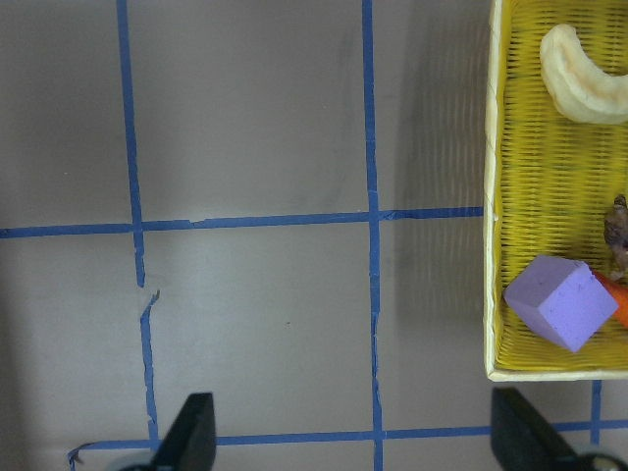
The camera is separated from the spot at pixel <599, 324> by 40.6 cm.
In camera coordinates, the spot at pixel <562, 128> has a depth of 44.8 cm.
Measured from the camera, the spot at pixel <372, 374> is 48.5 cm away.
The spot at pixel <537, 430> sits 11.8 cm from the camera.
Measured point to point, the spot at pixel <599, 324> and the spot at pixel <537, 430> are 34.9 cm apart.
